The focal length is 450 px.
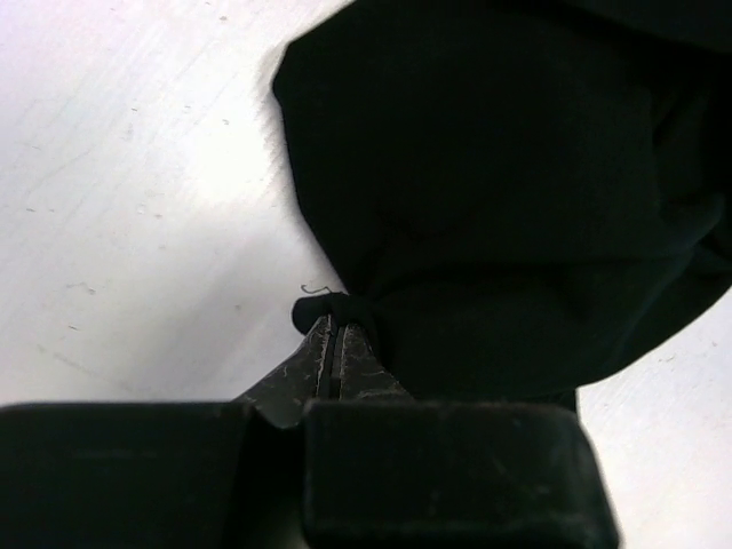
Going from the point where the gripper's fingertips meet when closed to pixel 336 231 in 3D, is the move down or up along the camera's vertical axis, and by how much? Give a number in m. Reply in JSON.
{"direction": "up", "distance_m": 0.037}

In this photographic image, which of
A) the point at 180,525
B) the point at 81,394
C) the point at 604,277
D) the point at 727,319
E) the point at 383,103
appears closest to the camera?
the point at 180,525

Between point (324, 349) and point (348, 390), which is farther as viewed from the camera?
point (324, 349)

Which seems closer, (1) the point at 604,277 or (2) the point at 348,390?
(2) the point at 348,390

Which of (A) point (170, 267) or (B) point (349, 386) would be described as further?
(A) point (170, 267)

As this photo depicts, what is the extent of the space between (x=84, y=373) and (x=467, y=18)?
0.216 meters

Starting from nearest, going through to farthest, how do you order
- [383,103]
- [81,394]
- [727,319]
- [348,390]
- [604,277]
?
1. [348,390]
2. [604,277]
3. [383,103]
4. [81,394]
5. [727,319]

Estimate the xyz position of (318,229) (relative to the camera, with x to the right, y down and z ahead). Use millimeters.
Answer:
(-17, -22, 198)

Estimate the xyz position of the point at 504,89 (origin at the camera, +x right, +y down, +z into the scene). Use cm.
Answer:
(5.3, -6.7, 15.9)

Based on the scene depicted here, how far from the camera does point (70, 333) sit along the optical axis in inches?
7.61

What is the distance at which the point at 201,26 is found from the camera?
18.9 cm

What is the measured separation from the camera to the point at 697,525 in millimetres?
297

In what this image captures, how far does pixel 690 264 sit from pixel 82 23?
0.289m

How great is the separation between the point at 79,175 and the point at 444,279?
0.512 feet

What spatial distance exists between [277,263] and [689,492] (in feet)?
1.003

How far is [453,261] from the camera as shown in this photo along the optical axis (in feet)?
0.540

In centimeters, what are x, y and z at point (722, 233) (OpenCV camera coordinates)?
(17.3, -2.1, 21.0)

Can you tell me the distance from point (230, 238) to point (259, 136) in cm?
4.7

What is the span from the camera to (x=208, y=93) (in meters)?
0.194

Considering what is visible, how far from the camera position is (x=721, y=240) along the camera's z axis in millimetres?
211

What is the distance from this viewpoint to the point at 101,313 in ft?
0.640

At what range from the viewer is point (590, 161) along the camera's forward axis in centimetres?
14.9

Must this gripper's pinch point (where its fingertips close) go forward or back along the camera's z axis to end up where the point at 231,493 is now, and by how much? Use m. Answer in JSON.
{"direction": "back", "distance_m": 0.112}

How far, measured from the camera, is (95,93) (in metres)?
0.184

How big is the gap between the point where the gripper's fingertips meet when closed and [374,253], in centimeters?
4.9

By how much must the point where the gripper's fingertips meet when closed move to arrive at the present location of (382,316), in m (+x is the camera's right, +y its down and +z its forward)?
(0.014, -0.004, 0.008)

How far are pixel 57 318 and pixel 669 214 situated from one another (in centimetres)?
24.7
